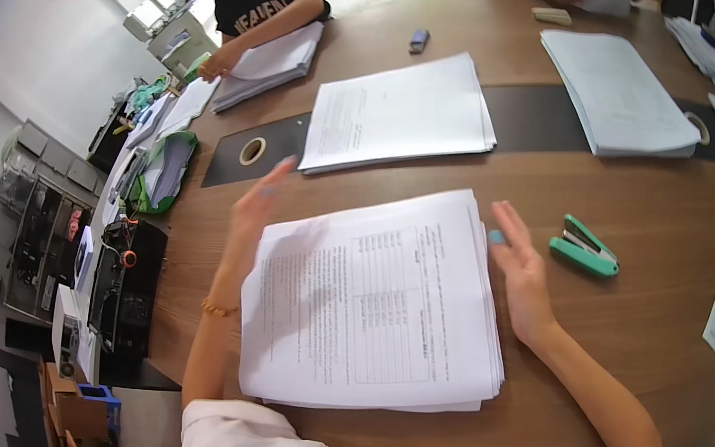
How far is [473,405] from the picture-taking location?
0.772 ft

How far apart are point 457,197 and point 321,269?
0.177 meters

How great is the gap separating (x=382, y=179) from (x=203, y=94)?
80.8cm

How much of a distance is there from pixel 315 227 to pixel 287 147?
0.250 metres

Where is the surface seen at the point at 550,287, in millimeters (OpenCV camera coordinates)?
(212, 70, 267)

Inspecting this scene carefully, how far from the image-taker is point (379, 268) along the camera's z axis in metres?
0.313

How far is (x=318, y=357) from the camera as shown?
0.973 ft

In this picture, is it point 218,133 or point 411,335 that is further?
point 218,133

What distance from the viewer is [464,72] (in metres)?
0.430

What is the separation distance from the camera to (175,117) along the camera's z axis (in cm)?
88.2

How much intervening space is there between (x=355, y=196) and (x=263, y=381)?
0.282 metres

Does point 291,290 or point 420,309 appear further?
point 291,290

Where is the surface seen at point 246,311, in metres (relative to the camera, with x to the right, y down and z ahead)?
(-0.151, 0.118, 0.365)

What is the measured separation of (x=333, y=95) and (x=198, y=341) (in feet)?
1.570

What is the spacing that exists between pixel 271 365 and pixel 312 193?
263 millimetres

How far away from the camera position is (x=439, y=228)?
0.305 meters

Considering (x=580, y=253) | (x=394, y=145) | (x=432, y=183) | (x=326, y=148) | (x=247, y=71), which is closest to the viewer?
(x=580, y=253)

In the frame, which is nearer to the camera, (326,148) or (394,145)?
(394,145)

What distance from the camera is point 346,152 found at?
1.551 ft

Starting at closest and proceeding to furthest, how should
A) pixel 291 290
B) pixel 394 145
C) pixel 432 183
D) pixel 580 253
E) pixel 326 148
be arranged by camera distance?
pixel 580 253 < pixel 291 290 < pixel 432 183 < pixel 394 145 < pixel 326 148

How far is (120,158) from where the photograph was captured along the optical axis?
1.122 m

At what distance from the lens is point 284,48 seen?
66.1 cm

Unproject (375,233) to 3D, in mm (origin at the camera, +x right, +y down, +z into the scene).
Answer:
(20, 11, 332)
